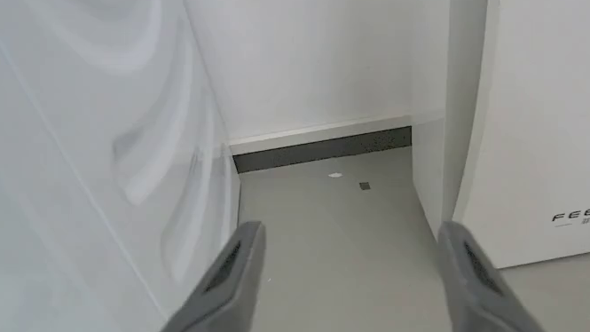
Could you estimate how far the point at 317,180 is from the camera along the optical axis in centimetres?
79.7

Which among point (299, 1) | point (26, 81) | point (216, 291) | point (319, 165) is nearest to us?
point (216, 291)

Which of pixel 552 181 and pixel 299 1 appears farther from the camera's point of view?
pixel 299 1

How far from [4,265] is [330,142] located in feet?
2.072

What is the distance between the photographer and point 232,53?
0.742 metres

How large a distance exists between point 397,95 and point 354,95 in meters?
0.077

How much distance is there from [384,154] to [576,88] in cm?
46.0

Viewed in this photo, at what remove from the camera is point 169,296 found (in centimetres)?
38.3

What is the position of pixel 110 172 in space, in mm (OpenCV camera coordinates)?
(-131, 6, 329)

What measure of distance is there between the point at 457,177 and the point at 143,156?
32.7 cm

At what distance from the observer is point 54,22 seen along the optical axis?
295 millimetres

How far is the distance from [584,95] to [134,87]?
0.404m

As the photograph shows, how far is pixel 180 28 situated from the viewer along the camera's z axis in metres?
0.622

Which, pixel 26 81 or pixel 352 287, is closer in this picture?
pixel 26 81

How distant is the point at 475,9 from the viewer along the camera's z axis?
37.9 cm

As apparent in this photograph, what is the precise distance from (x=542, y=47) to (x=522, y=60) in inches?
0.71

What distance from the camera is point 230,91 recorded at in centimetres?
78.1

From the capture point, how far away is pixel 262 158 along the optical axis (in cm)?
85.5

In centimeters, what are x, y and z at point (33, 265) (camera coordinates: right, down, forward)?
(-14.3, 5.5, 25.0)

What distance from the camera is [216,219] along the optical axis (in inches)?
24.26

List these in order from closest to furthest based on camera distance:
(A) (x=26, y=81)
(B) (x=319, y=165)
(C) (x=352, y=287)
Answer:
1. (A) (x=26, y=81)
2. (C) (x=352, y=287)
3. (B) (x=319, y=165)

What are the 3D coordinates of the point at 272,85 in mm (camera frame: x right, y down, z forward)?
(-36, -136, 772)

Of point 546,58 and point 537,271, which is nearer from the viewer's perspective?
point 546,58
